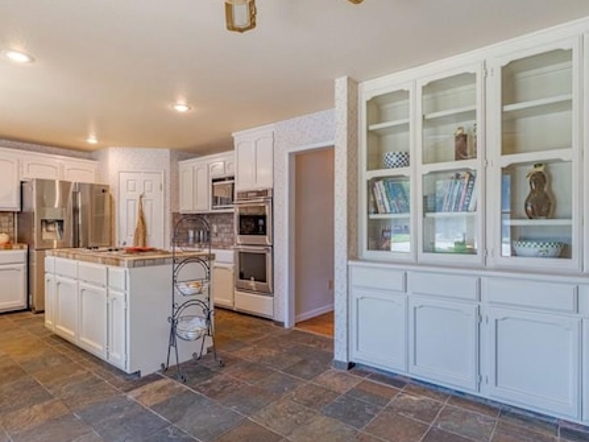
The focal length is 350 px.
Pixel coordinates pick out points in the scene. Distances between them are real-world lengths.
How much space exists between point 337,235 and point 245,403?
1.46 metres

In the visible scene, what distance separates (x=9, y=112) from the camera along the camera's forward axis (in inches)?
156

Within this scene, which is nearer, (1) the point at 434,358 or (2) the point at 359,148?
(1) the point at 434,358

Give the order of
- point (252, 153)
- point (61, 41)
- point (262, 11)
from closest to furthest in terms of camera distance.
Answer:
point (262, 11) → point (61, 41) → point (252, 153)

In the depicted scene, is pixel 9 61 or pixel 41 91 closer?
pixel 9 61

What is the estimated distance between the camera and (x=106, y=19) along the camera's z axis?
2185 mm

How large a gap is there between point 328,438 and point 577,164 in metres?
2.17

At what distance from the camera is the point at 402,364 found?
2.56 metres

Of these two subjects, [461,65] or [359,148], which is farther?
[359,148]

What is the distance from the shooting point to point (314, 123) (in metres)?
3.82

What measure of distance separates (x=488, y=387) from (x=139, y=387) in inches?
96.1

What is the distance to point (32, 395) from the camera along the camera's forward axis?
2.47m

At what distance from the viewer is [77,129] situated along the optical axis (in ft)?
15.2

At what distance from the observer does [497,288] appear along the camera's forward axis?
2175 millimetres

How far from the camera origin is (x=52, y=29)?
2314 millimetres

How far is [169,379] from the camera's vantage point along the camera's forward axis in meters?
2.70

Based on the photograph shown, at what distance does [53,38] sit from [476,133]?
9.43 ft

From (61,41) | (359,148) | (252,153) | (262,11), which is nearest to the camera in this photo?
(262,11)

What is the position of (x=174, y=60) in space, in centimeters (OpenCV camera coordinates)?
(-85, -115, 268)

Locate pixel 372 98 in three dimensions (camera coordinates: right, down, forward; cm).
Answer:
(67, -103, 302)

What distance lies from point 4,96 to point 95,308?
2.17 metres

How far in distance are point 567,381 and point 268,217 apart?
3.14 m

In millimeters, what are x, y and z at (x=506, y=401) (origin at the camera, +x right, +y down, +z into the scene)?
(1366, 1162, 2113)
